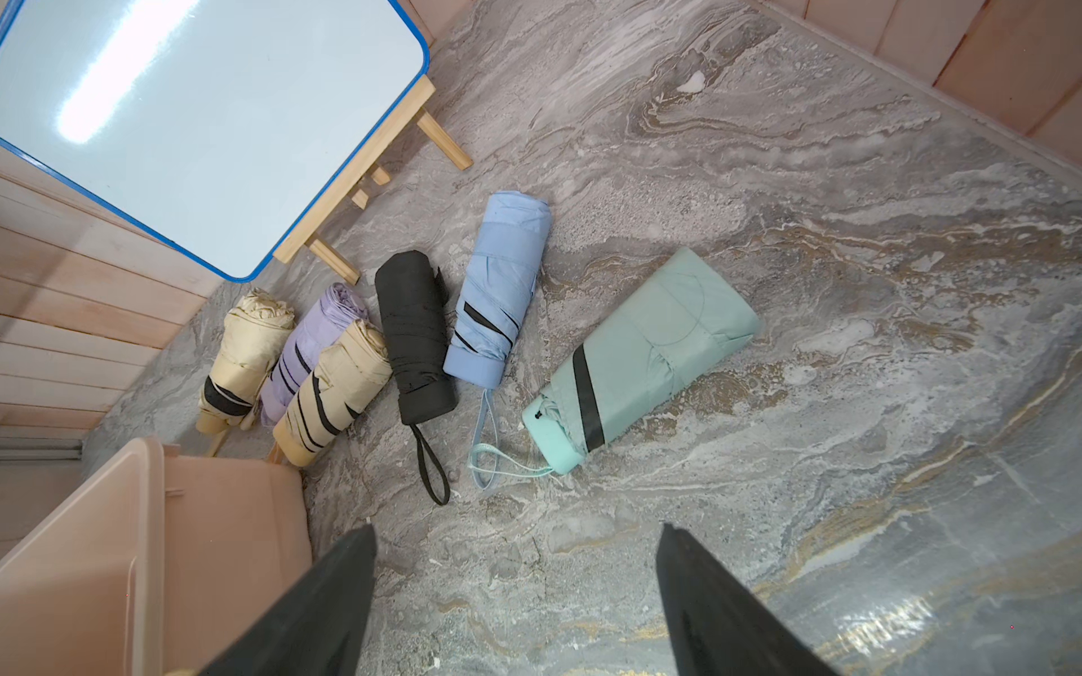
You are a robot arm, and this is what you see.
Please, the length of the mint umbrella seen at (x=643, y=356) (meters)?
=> About 0.163 m
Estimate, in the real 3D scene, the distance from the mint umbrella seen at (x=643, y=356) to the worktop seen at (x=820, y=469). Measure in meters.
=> About 0.118 m
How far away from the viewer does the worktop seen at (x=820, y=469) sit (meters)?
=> About 0.224 m
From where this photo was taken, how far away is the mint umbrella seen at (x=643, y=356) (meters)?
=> About 0.247 m
